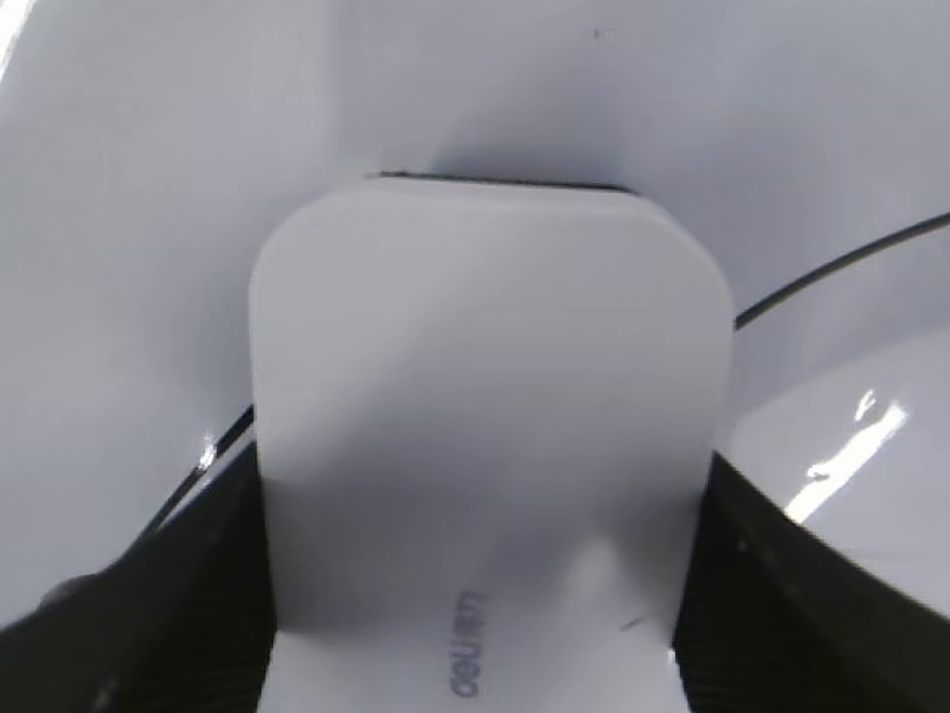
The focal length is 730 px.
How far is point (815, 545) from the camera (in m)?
0.09
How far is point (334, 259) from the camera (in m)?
0.09
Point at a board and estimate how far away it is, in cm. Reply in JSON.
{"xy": [490, 91], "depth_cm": 12.1}
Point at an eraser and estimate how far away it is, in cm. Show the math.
Position in the image: (490, 342)
Edge pixels: (257, 442), (711, 442)
Span in pixels = 711 - 257 = 454 px
Physical span ≈ 6.1 cm
Depth = focal length · physical span / span in pixels = 730 · 6.1 / 454 = 9.8 cm
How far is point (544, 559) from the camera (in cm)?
10.3
